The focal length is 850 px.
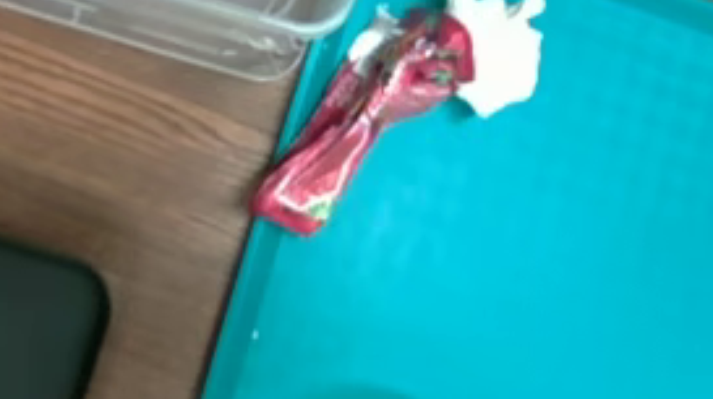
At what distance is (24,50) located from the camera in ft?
1.414

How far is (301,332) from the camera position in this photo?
1.468ft

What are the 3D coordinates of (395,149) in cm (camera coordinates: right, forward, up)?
(2.1, 45.9, 2.7)

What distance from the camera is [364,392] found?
1.483 feet

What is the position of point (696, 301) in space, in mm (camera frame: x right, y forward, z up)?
(194, 488, -58)

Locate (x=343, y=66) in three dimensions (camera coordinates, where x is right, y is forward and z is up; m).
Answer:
(-0.007, 0.451, 0.071)

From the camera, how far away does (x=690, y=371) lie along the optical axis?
1.592 ft

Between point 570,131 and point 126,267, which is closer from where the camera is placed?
point 126,267

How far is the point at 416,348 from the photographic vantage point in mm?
458

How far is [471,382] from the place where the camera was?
0.463m

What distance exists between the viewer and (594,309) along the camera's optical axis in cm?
47.6

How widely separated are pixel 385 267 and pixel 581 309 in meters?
0.114

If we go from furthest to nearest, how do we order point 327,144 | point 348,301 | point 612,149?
point 612,149
point 348,301
point 327,144

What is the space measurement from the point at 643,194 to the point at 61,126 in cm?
32.0

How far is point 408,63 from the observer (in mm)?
414

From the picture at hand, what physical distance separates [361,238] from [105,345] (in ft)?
0.471

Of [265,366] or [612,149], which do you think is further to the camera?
[612,149]

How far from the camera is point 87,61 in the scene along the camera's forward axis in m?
0.436

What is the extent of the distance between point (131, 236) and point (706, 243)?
1.055ft

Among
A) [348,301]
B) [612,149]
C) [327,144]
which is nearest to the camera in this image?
[327,144]

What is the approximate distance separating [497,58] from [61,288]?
25.1cm

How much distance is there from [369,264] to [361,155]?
0.208 feet

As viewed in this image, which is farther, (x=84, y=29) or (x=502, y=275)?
(x=502, y=275)
